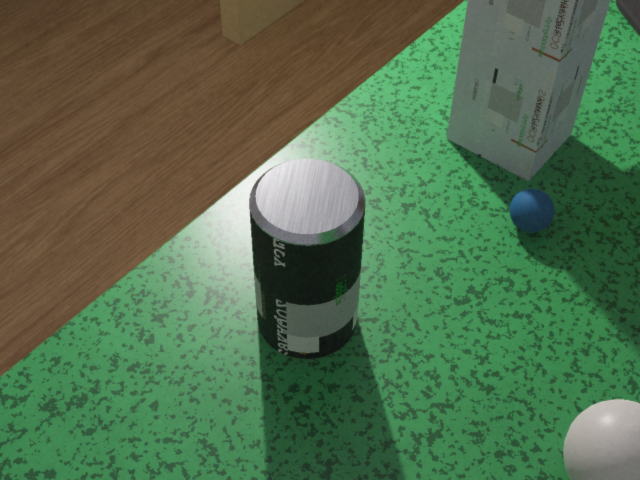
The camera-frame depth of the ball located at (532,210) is 26 inches.
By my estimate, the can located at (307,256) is 20 inches from the camera.
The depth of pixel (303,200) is 21 inches.
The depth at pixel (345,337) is 23 inches.
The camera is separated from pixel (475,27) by 25 inches.
